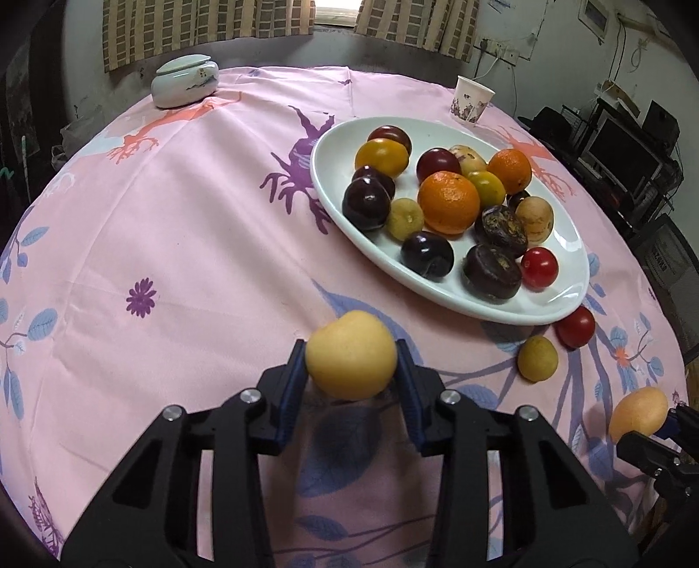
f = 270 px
Q1. What's the camera's distance to the white lidded ceramic jar at <186, 81>? I need it in centimetres. Return JSON.
A1. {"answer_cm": 30.0}

Q2. Where along the depth axis is the pink flowered cloth at <175, 219>, counting from the camera? I need it in centimetres. Return JSON.
A2. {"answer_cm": 17.0}

Q3. Please give distance of the spot at <361, 468> from the white lidded ceramic jar at <186, 81>. I need it in centimetres. Return JSON.
A3. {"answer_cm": 54.4}

Q4. Please estimate how far the pale yellow fruit at <351, 355> lies from the white oval plate at <333, 180>. I need it in centimetres. Return JSON.
A4. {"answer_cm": 13.1}

